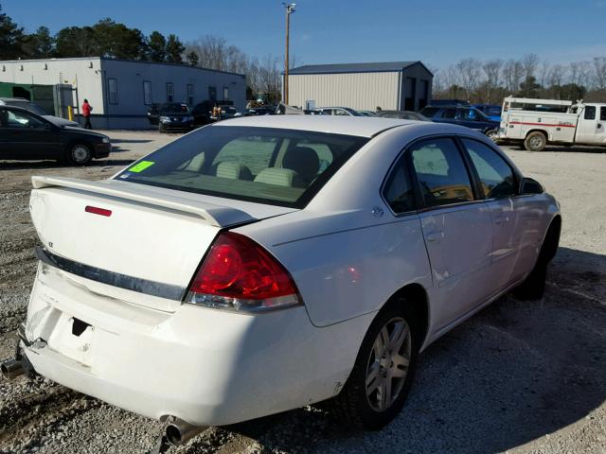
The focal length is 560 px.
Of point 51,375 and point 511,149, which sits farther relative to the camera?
point 511,149

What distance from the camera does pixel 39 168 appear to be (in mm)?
13656

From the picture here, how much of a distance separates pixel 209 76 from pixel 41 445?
4544 centimetres

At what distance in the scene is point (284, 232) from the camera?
7.59 feet

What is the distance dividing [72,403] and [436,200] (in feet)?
7.56

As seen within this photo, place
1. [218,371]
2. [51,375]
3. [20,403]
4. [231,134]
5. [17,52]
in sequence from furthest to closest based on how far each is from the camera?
1. [17,52]
2. [231,134]
3. [20,403]
4. [51,375]
5. [218,371]

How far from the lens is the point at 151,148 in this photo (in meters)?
20.8

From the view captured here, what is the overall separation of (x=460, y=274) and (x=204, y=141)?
1.79 metres

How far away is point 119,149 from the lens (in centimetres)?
1970

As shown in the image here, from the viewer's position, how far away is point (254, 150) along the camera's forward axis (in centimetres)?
338

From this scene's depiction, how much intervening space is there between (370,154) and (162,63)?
4091 cm

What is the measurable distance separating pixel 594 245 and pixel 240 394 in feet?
20.8

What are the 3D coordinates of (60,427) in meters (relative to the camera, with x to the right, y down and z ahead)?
(-1.21, 1.00, 2.80)

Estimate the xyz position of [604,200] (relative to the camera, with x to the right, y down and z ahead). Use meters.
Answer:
(5.97, -0.53, 11.16)

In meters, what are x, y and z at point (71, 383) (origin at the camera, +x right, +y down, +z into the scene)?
(-0.99, 0.67, 2.41)

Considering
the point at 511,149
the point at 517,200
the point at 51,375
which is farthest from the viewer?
the point at 511,149

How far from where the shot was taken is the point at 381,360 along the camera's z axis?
2.83 metres

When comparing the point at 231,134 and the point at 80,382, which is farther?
the point at 231,134

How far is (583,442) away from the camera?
290cm

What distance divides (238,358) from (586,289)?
4363 mm

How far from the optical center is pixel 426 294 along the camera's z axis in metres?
3.05

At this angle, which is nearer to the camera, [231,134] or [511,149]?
[231,134]

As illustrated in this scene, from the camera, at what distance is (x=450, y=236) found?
325cm
